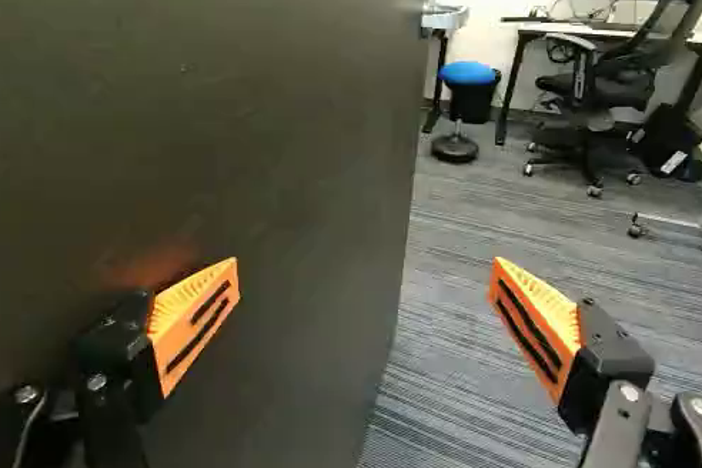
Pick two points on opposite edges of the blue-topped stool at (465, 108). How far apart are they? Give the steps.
True span ≈ 61.4 cm
Opposite edges: (459, 161), (471, 61)
Span in the image = √((471 - 459)² + (161 - 61)²) = 101 px
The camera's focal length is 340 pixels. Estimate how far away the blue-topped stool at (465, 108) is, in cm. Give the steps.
Depth = focal length · true span / span in the image = 340 · 61.4 / 101 = 206.7 cm
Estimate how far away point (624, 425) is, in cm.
9.2
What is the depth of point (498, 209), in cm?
181.5
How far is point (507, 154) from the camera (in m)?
2.372
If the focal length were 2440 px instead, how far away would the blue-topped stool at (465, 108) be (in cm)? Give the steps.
Depth = focal length · true span / span in the image = 2440 · 61.4 / 101 = 1483.3 cm
